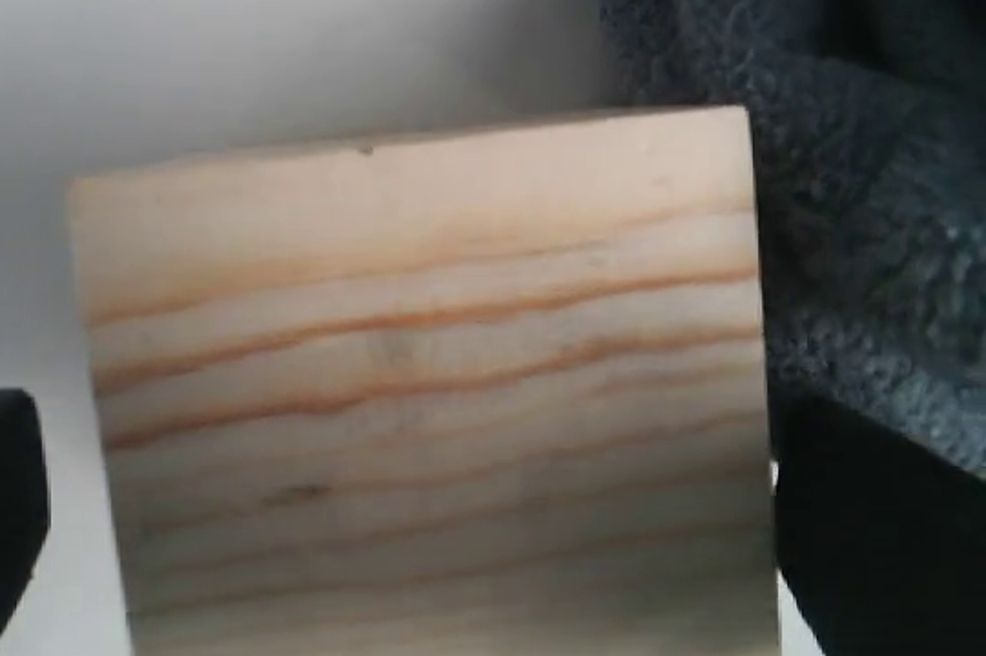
**Is the bared wooden cube less than 1 cm from the gripper's fingertips? Return JSON.**
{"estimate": false}

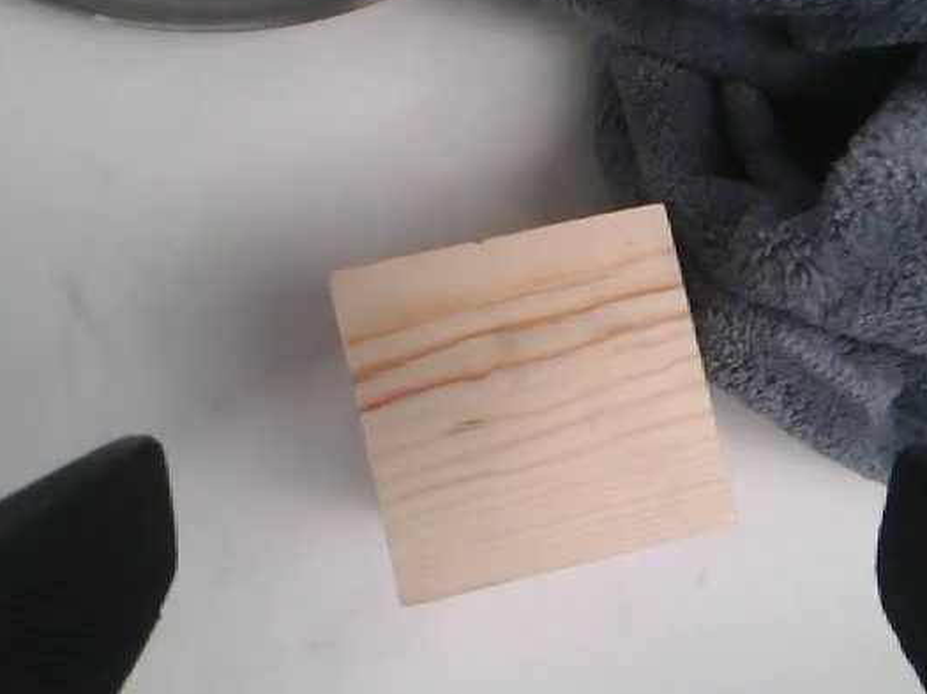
**Is the cube less than 5 cm from the gripper's fingertips? Return JSON.**
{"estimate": false}

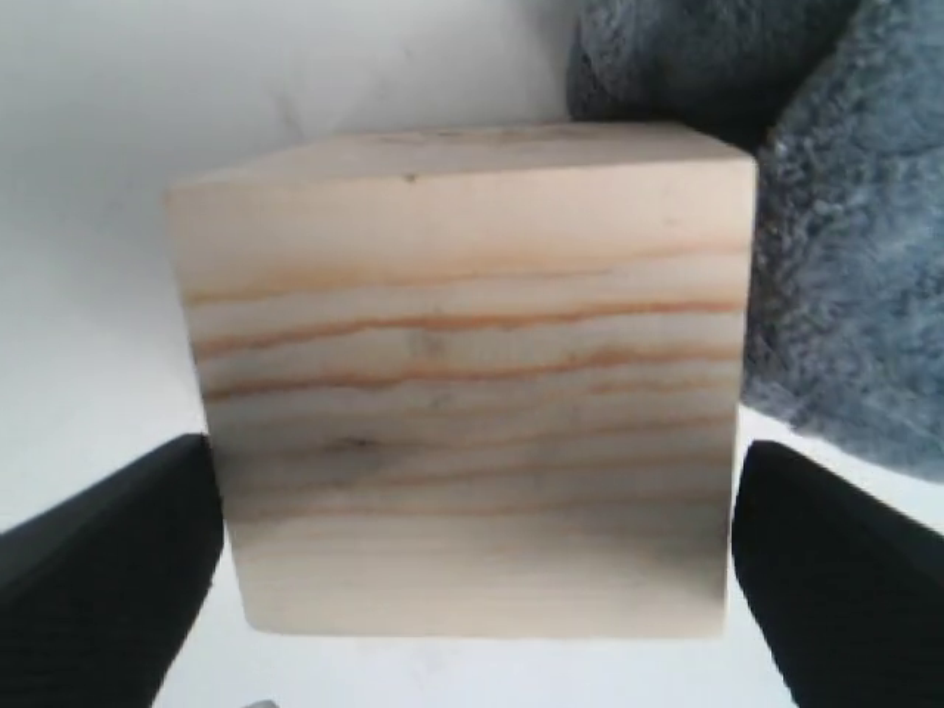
**Is the cube less than 2 cm from the gripper's fingertips? Return JSON.**
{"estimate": false}

